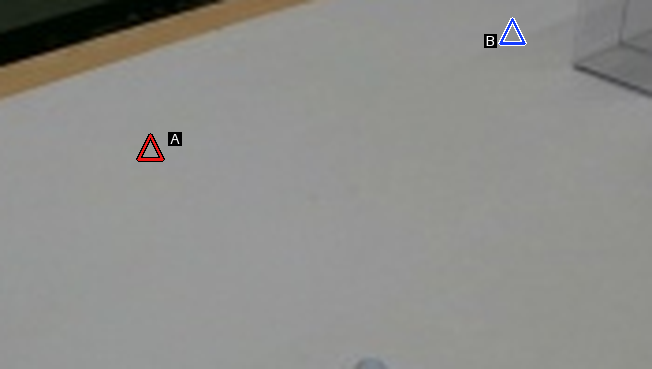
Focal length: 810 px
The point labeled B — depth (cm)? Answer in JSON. {"result_cm": 51.8}
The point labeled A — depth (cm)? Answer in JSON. {"result_cm": 41.7}
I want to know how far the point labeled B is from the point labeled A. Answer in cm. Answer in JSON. {"result_cm": 24.1}
